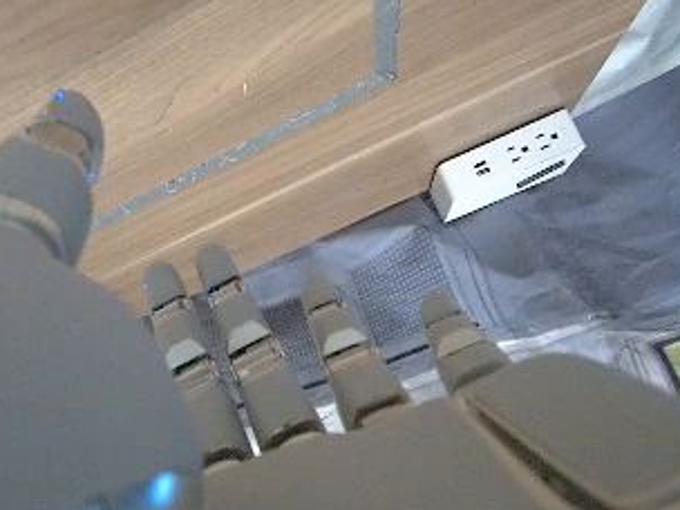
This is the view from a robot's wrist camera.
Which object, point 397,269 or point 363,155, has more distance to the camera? point 397,269
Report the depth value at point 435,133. 54.1 centimeters
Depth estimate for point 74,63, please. 26.1 centimeters
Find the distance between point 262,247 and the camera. 60.9 centimeters
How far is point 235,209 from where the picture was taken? 49.4 centimeters
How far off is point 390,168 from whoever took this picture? 56.8 centimeters
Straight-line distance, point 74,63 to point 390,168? 36.2 centimeters
